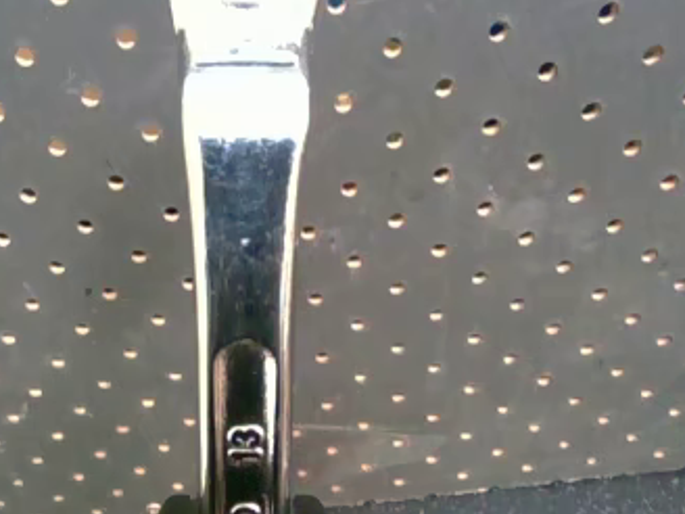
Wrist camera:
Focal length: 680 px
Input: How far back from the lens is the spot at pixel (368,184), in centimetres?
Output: 19.8
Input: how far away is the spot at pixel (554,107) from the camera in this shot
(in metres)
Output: 0.192
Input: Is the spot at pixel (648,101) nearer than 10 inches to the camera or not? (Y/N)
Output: Y
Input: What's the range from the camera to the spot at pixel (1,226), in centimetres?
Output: 18.7
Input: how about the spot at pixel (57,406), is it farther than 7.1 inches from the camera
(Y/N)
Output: Y
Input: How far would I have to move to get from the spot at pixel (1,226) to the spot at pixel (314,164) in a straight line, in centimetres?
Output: 9.3
